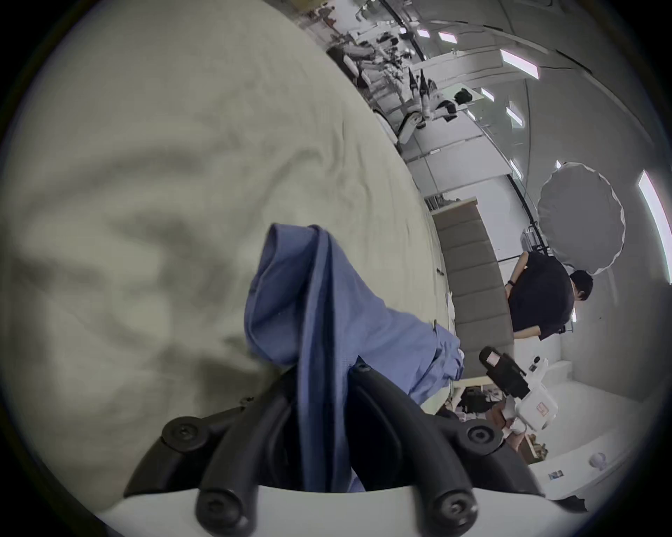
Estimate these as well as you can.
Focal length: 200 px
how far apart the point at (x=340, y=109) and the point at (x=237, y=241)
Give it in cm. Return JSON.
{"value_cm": 41.6}
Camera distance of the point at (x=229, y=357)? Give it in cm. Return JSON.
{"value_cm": 8.9}
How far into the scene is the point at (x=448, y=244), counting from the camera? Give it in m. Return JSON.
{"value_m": 1.164}
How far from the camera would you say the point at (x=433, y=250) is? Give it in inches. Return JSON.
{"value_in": 33.3}
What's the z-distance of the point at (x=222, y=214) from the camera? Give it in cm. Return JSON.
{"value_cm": 10.3}
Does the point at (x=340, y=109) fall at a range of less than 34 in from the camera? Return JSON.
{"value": true}
